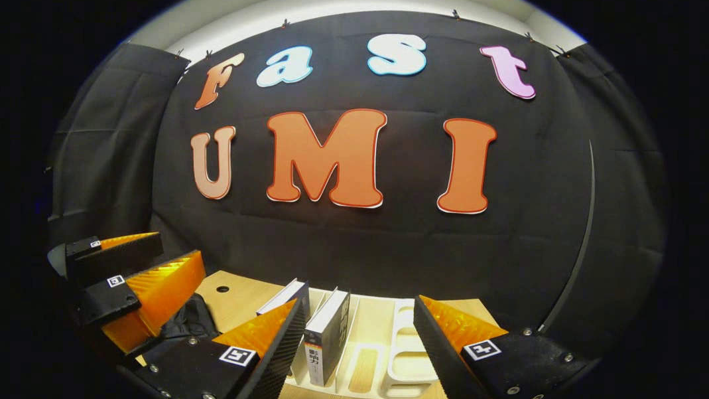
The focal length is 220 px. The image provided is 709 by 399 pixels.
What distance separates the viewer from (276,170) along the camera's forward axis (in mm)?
638

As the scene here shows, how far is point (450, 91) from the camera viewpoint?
1.641 feet

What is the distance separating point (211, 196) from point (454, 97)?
0.95 metres

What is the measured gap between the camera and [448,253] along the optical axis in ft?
1.99

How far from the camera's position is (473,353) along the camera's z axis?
0.06m

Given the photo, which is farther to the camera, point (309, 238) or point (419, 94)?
point (309, 238)

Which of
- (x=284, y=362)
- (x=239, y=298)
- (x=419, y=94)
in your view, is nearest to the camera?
(x=284, y=362)

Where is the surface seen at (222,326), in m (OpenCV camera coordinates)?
(-0.407, 0.433, 0.442)

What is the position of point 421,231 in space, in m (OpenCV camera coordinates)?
(0.199, 0.105, 0.602)

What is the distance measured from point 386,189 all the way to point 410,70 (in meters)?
0.43

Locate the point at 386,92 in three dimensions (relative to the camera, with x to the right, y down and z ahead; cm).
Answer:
(9.2, -35.0, 53.7)

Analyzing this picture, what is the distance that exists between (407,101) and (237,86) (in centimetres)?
63.7

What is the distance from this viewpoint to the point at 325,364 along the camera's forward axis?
11.05 inches

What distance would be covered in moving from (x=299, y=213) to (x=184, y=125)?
2.569ft

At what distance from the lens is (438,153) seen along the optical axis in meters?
0.54

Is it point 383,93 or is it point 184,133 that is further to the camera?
point 184,133

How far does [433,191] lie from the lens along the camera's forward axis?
0.57 metres

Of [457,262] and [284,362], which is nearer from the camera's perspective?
[284,362]

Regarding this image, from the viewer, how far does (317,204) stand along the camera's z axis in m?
0.64

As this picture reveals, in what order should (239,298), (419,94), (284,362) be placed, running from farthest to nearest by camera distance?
(239,298)
(419,94)
(284,362)

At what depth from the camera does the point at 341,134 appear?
574 millimetres

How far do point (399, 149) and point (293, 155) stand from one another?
12.26 inches

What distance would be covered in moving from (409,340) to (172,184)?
3.970ft
